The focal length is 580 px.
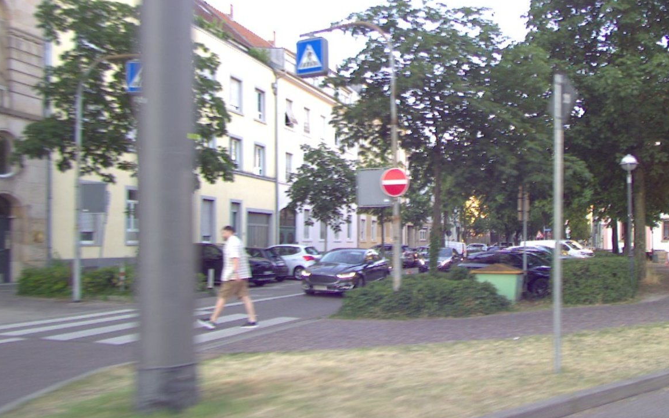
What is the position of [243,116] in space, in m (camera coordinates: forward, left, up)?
(33.24, 4.96, 4.98)

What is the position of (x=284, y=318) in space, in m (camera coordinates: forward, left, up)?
(12.07, 1.02, -2.19)

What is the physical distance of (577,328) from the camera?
29.8ft

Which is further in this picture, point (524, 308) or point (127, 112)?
point (127, 112)

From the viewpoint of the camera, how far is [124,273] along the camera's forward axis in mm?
16811

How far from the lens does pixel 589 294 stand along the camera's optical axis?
42.1ft

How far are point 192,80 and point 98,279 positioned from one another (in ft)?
43.1

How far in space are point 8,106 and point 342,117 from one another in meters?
11.9

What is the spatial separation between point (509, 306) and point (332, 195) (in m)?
17.4

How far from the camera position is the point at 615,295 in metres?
12.8

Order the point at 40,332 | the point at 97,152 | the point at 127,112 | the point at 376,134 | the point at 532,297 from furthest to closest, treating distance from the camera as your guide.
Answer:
the point at 97,152
the point at 127,112
the point at 376,134
the point at 532,297
the point at 40,332

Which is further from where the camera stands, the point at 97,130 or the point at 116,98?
the point at 97,130

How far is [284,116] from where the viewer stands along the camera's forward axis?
41906mm

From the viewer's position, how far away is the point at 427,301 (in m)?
12.1

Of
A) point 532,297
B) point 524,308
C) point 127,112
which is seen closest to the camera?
point 524,308

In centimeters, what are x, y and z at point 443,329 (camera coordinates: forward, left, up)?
(978, -189, -201)

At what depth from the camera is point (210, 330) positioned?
10.5 m

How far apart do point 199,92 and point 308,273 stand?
12.8m

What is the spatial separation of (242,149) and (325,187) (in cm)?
701

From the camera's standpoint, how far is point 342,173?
1196 inches

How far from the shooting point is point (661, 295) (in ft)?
45.9

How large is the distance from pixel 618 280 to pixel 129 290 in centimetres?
1276

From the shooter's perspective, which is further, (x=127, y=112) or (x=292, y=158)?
(x=292, y=158)
